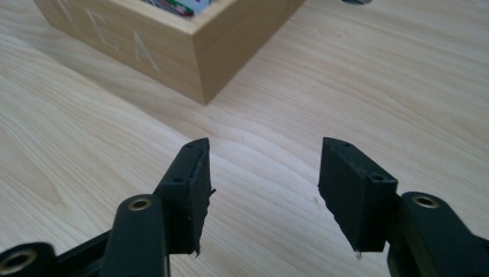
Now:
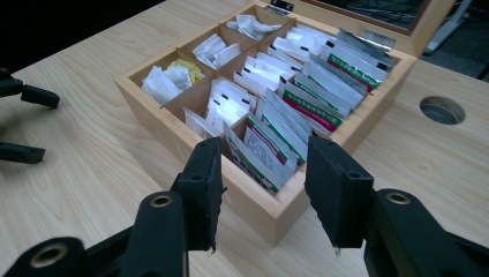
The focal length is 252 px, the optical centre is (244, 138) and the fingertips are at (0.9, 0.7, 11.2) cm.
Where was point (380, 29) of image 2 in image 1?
out of view
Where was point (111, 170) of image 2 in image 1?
[20, 68]
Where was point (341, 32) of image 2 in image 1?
out of view
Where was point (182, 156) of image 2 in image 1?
[105, 42]
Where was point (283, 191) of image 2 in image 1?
[199, 16]
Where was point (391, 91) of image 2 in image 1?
out of view
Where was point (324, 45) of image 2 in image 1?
out of view
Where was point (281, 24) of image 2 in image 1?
out of view
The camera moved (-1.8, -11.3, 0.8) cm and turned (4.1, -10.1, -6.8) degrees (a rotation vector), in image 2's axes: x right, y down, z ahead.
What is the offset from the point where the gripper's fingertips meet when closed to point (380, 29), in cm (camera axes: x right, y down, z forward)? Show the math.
Same point in image 1: out of view, so can't triangulate
Depth ≈ 27.6 cm
Right of the camera ≈ 15.1 cm
Down from the camera ≈ -12.1 cm
From the fingertips = (right, down, depth) - fingertips = (15.1, -12.1, 27.6) - (0.9, 0.7, 11.2) = (14.2, -12.8, 16.4) cm
Between the fingers? no
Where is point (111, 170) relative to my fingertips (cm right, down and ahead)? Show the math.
Same point in image 1: (20, 68)
Lens distortion: small
Corrected for the turn = (20, 68) rotated by (-4.1, 10.1, 6.8) degrees = (100, 74)
Parallax in y = 74 - 170 = -96 px
Pixels from centre = 74 - 138 = -64 px
Depth = (focal length · move down - pixels from centre · move ahead) / parallax = (252 · (-11.3) - (-64) · 0.8) / (-96) = (-2847.6 - (-51.2)) / (-96) = -2796.4 / (-96) = 29.1 cm
Right of the camera = (x - centre x) · depth / focal length = (111 - 244) · 29.1 / 252 = -15.4 cm
Down from the camera = (y - centre y) · depth / focal length = (170 - 138) · 29.1 / 252 = 3.7 cm
From the fingertips = (right, down, depth) - fingertips = (-15.4, 3.7, 29.1) - (0.9, 0.7, 11.2) = (-16.3, 3.0, 17.9) cm
Between the fingers? no
